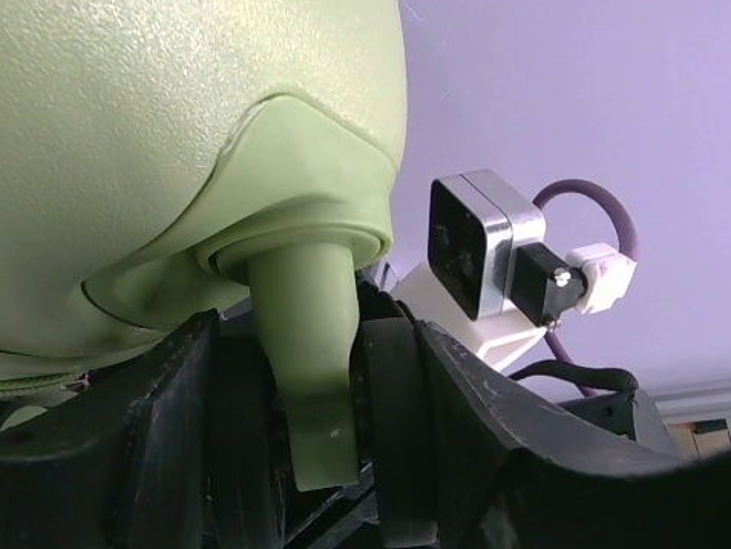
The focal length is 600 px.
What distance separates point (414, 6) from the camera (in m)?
0.50

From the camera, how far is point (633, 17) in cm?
47.9

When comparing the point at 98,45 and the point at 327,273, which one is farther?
the point at 327,273

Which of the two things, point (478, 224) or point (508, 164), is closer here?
point (478, 224)

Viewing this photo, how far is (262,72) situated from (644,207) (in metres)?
0.56

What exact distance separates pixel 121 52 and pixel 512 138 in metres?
0.52

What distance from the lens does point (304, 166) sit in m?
0.12

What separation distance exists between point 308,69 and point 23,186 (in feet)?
0.18

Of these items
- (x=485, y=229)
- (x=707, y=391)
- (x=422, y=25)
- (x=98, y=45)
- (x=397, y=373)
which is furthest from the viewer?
(x=707, y=391)

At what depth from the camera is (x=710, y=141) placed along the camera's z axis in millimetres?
532

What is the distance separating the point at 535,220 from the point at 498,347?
47mm

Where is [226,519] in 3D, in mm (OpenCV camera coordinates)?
(-23, 40, 98)

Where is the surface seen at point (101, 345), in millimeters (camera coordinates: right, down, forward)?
(-60, 16, 132)

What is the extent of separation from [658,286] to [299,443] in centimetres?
61.6

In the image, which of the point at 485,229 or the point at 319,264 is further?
the point at 485,229

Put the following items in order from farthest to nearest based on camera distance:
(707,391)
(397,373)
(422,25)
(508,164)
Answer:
1. (707,391)
2. (508,164)
3. (422,25)
4. (397,373)

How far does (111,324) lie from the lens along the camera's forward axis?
129 mm

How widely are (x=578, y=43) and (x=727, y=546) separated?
0.53 meters

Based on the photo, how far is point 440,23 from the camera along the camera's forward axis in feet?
1.66

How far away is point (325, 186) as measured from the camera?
12.0cm

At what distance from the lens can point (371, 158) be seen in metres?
0.13

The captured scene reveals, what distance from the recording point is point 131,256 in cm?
11.0

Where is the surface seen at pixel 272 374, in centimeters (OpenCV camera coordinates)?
(-2.0, 2.1, 12.6)
